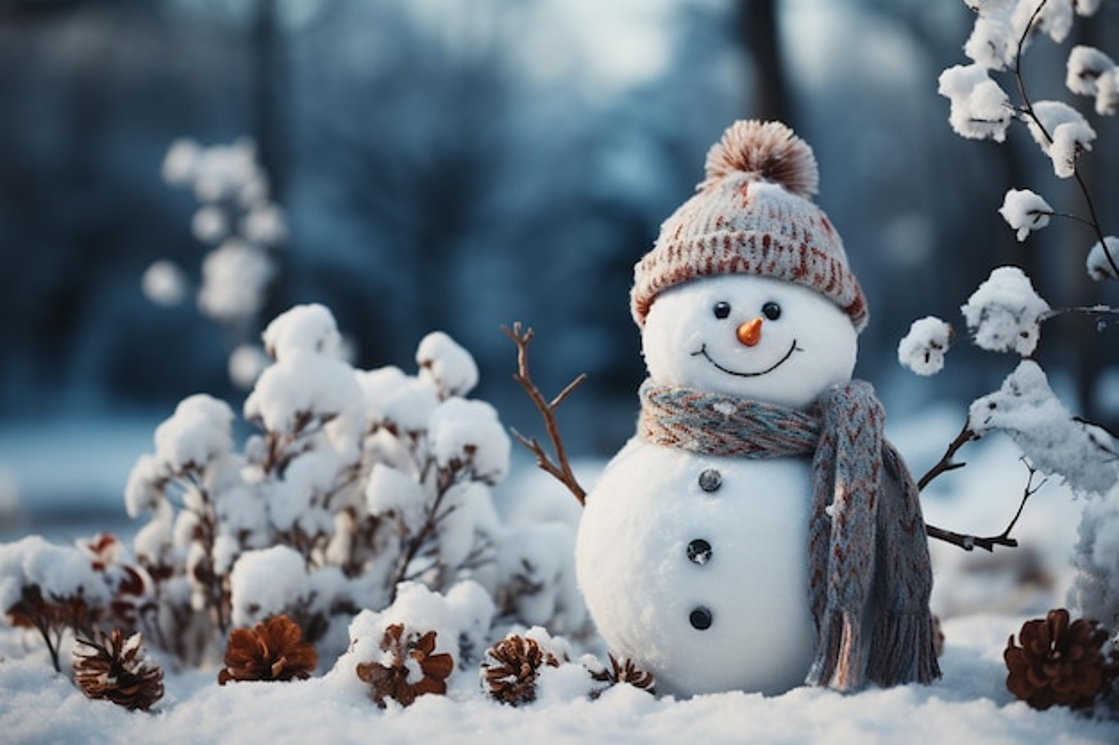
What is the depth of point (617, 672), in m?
1.783
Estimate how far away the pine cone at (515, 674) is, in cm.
176.9
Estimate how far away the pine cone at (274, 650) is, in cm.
182.8
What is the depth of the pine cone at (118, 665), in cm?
177.9
